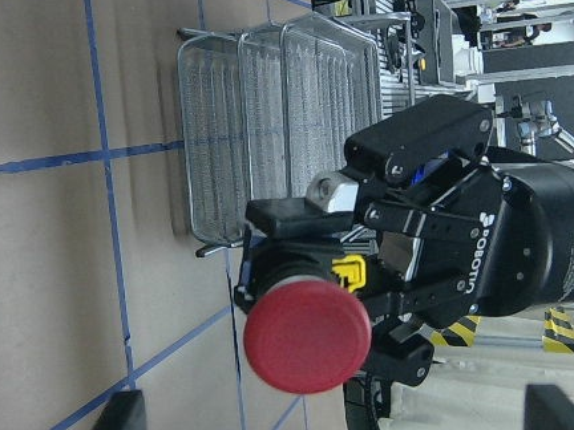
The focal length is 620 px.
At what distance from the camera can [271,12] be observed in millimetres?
1035

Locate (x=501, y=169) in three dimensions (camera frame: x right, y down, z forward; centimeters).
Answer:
(10.2, -2.2, 29.4)

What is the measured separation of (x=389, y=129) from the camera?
0.26 metres

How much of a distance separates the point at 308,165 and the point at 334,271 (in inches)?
20.03

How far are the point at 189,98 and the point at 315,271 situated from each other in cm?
56.5

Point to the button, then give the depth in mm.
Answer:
(306, 336), 218 mm

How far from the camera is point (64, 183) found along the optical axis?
1.881 ft

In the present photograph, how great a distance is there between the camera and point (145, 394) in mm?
694

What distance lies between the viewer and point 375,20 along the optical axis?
820 mm

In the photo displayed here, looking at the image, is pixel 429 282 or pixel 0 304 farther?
pixel 0 304

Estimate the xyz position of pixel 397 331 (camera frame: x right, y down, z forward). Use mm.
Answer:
(53, 55, 299)

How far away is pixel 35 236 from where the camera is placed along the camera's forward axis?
541 mm

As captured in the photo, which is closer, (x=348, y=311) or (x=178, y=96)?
(x=348, y=311)

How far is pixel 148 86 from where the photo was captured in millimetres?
700

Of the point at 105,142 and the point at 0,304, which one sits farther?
the point at 105,142

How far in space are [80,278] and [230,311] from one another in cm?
32.1

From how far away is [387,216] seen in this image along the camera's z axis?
0.844 feet

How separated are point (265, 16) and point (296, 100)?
0.36m
